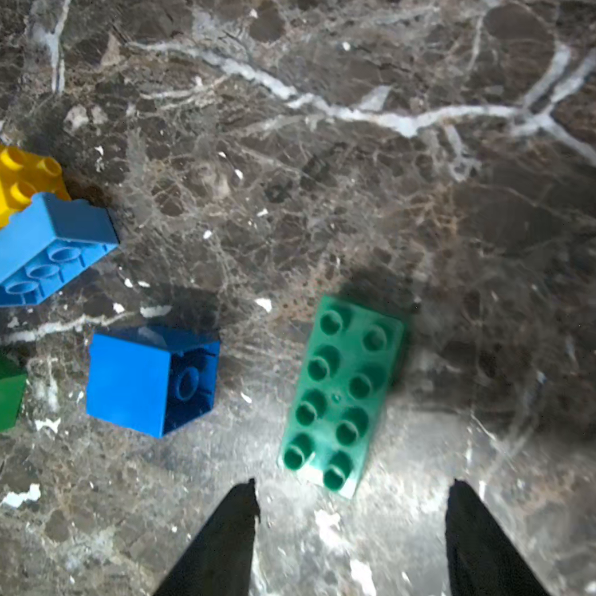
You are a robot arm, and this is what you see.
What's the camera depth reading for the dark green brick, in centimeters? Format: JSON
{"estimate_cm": 13.8}
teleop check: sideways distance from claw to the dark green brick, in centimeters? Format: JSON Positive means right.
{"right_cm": -0.2}
